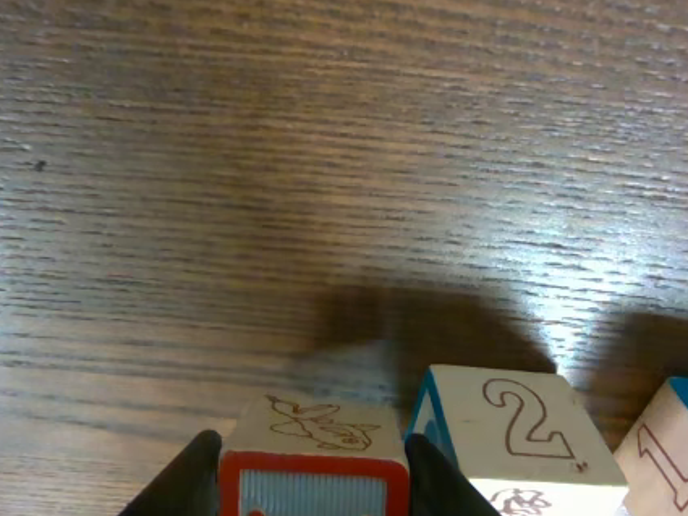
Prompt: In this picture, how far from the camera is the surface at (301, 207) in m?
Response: Approximately 0.093 m.

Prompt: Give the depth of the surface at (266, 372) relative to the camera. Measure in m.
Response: Approximately 0.113 m.

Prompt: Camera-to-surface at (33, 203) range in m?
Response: Approximately 0.089 m.

